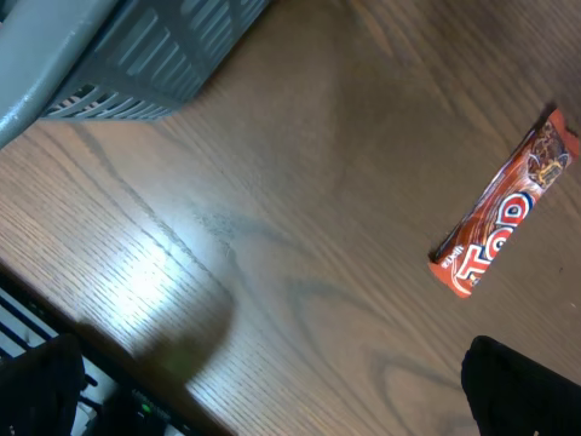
Before grasping the red-brown chocolate bar located at [547, 151], should you move the gripper right? (yes/no)

Yes

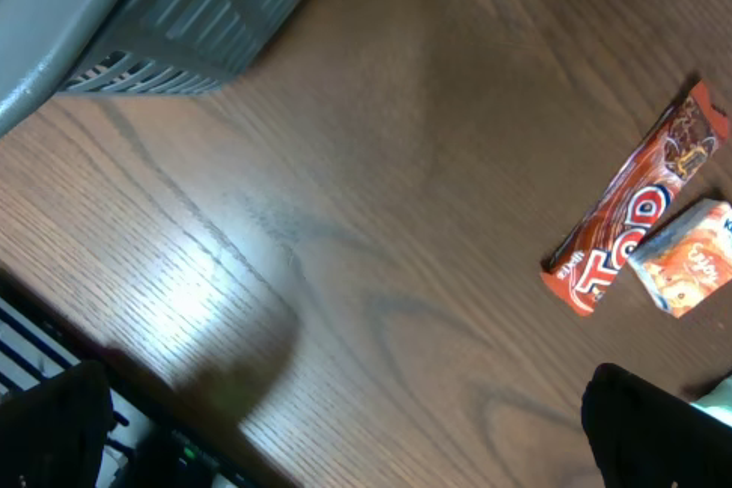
Before grasping the red-brown chocolate bar located at [689, 134], should you move the gripper right? (yes/no)

Yes

